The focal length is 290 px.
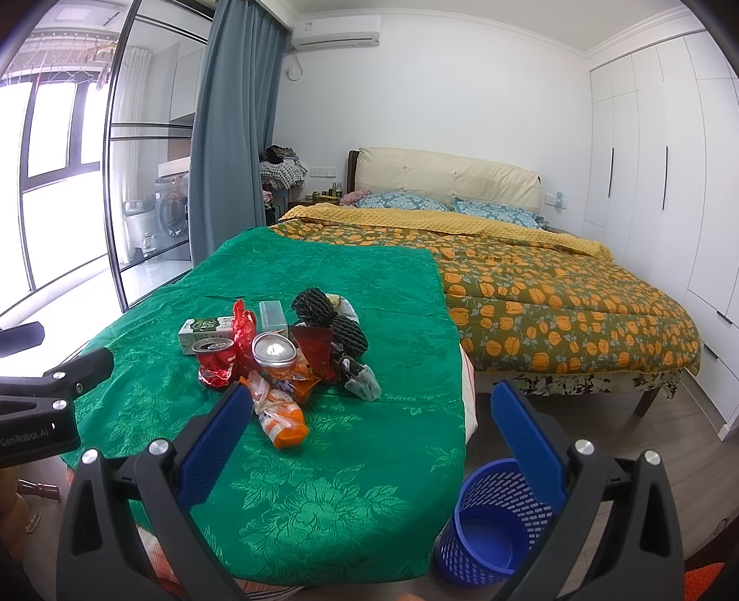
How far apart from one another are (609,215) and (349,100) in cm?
262.2

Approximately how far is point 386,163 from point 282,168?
35.60 inches

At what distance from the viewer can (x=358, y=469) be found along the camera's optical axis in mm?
236

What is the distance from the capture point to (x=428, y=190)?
2295mm

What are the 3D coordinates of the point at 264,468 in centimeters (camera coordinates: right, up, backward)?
(-9.8, -15.6, -22.3)

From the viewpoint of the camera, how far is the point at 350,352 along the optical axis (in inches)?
15.06

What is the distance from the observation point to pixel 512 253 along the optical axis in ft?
3.522

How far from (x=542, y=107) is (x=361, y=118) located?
176.2 cm

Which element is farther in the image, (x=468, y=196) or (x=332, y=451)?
(x=468, y=196)

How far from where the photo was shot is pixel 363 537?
0.175m

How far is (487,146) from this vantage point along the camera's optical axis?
220.3 cm

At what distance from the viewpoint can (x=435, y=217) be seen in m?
1.448

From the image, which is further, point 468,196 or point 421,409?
point 468,196

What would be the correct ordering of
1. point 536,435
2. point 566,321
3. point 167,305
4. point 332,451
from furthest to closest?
1. point 566,321
2. point 167,305
3. point 332,451
4. point 536,435

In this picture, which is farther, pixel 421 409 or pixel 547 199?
pixel 547 199

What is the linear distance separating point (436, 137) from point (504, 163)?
659 millimetres

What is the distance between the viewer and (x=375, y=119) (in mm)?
2282

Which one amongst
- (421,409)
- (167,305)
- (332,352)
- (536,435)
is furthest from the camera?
(167,305)

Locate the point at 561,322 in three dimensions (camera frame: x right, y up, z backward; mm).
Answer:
(505, -55, -635)

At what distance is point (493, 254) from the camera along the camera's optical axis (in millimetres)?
1021

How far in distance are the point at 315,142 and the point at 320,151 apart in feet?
0.348

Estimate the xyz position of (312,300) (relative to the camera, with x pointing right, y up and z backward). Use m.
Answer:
(-0.077, 0.001, -0.389)

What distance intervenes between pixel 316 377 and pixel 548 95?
310.4cm
